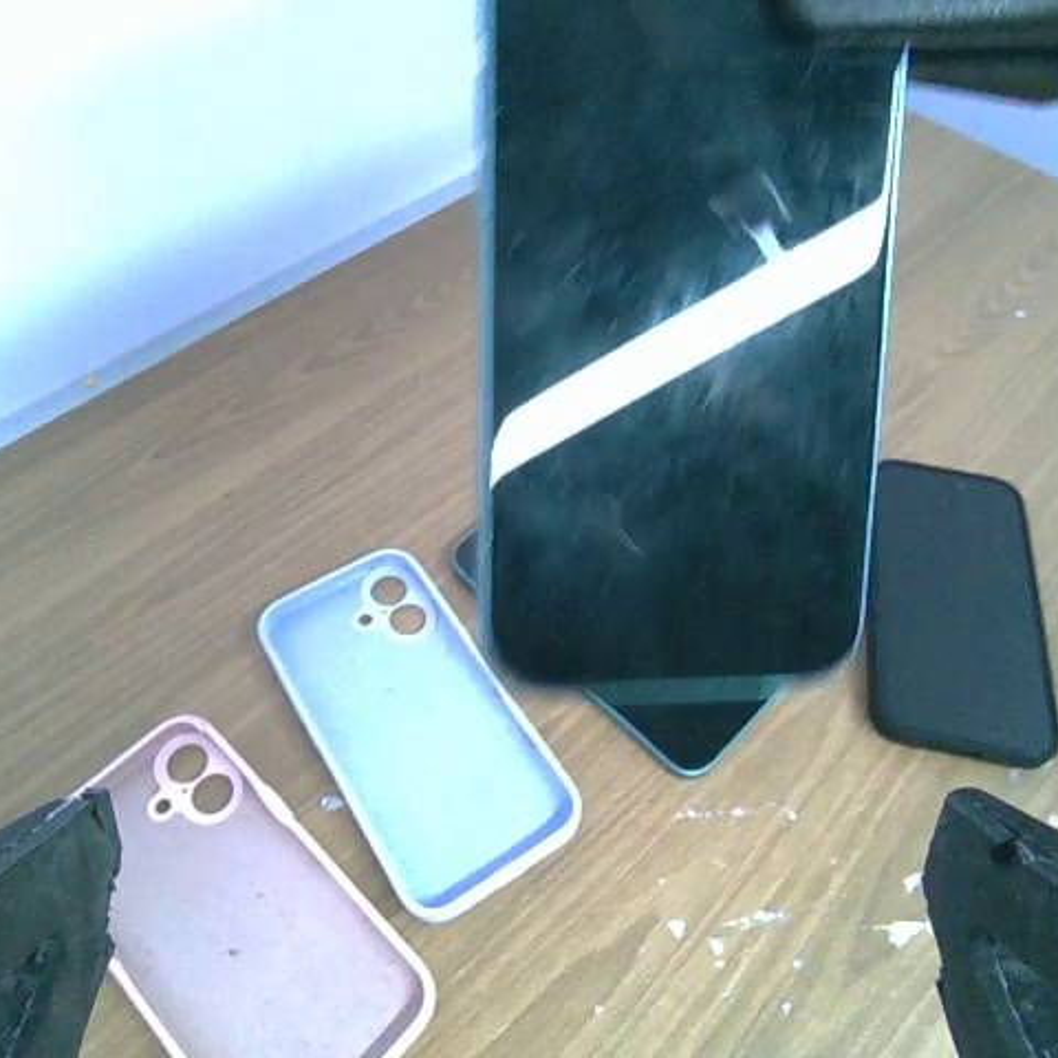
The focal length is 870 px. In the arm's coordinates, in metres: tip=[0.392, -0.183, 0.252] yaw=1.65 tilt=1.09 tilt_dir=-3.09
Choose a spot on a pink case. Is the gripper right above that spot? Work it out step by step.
Pink case: at (250, 946)
Spot straight below the gripper: below the picture
Error right in the picture ≈ -0.085 m
Error up in the picture ≈ 0.038 m
Picture right, in the arm's axes = (cos(yaw), sin(yaw)) = (cos(1.65), sin(1.65)) = (-0.079, 0.997)
Picture up, in the arm's axes = (-sin(yaw), cos(yaw)) = (-0.997, -0.079)
Move = error right · picture right + error up · picture up = -0.085 · (-0.079, 0.997) + 0.038 · (-0.997, -0.079) = (-0.031, -0.088) m
Goal = tip + move = (0.392, -0.183) + (-0.031, -0.088) = (0.361, -0.271) m
Distance to move = √((-0.031)² + (-0.088)²) = 0.093 m
Lined up (within 0.02 m)? 0.093 ≥ 0.02, so no
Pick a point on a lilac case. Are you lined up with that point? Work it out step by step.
Lilac case: at (450, 781)
Spot straight below the gripper: below the picture
Error right in the picture ≈ -0.016 m
Error up in the picture ≈ 0.098 m
Picture right, in the arm's axes = (cos(yaw), sin(yaw)) = (cos(1.65), sin(1.65)) = (-0.079, 0.997)
Picture up, in the arm's axes = (-sin(yaw), cos(yaw)) = (-0.997, -0.079)
Move = error right · picture right + error up · picture up = -0.016 · (-0.079, 0.997) + 0.098 · (-0.997, -0.079) = (-0.096, -0.024) m
Goal = tip + move = (0.392, -0.183) + (-0.096, -0.024) = (0.296, -0.207) m
Distance to move = √((-0.096)² + (-0.024)²) = 0.099 m
Lined up (within 0.02 m)? 0.099 ≥ 0.02, so no
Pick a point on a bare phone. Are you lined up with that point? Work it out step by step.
Bare phone: at (684, 732)
Spot straight below the gripper: below the picture
Error right in the picture ≈ 0.077 m
Error up in the picture ≈ 0.116 m
Picture right, in the arm's axes = (cos(yaw), sin(yaw)) = (cos(1.65), sin(1.65)) = (-0.079, 0.997)
Picture up, in the arm's axes = (-sin(yaw), cos(yaw)) = (-0.997, -0.079)
Move = error right · picture right + error up · picture up = 0.077 · (-0.079, 0.997) + 0.116 · (-0.997, -0.079) = (-0.122, 0.068) m
Goal = tip + move = (0.392, -0.183) + (-0.122, 0.068) = (0.270, -0.115) m
Distance to move = √((-0.122)² + 0.068²) = 0.140 m
Lined up (within 0.02 m)? 0.140 ≥ 0.02, so no
